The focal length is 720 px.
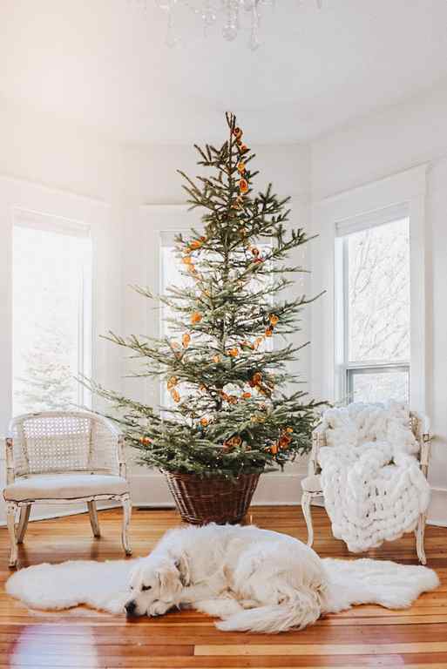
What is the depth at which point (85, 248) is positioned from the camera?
5.53 meters

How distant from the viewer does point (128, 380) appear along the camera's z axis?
217 inches

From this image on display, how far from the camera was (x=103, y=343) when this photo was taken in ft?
18.0

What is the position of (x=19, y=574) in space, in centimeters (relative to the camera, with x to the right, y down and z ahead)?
(-97, 115, 345)

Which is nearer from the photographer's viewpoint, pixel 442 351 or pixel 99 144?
pixel 442 351

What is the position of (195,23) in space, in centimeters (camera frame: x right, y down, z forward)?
(-15, -169, 393)

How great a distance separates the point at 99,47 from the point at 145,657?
10.8 feet

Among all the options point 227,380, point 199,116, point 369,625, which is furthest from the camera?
point 199,116

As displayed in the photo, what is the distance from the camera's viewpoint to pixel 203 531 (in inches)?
123

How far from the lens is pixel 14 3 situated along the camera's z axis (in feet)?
12.2

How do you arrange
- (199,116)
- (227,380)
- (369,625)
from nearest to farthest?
1. (369,625)
2. (227,380)
3. (199,116)

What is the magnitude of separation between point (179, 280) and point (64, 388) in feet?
4.00

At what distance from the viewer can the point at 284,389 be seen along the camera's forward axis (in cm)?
553

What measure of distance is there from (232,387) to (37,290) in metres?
1.59

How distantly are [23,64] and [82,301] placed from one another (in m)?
1.79

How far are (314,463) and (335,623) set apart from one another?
1.38 meters

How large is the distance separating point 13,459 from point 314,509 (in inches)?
92.4

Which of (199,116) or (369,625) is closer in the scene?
(369,625)

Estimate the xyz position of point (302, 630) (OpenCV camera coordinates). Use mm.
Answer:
(297, 1107, 2701)

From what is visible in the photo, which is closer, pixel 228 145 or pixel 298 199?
pixel 228 145

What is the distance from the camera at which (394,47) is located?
4.21 metres

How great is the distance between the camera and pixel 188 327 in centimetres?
446

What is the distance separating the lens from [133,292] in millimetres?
5617
